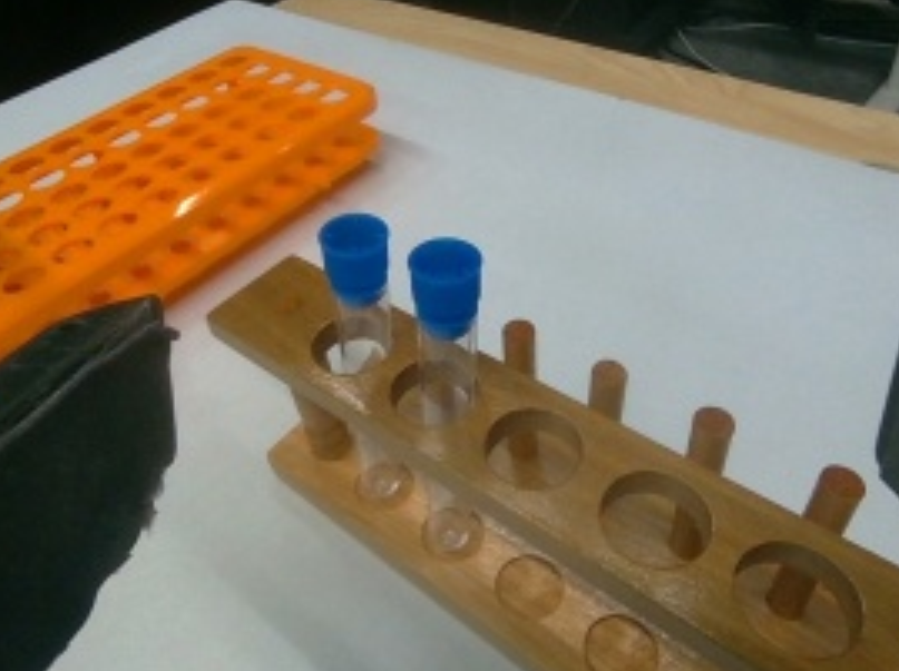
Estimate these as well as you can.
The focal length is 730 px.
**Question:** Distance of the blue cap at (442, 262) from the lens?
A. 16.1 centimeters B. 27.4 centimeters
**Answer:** A

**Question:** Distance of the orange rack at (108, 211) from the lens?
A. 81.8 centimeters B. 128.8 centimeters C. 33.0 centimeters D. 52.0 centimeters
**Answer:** C

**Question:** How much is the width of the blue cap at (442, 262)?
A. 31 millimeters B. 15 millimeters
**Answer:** B

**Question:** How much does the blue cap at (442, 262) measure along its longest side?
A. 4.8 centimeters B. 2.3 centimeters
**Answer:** B

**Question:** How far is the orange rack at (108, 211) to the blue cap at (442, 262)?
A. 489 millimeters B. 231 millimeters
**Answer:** B

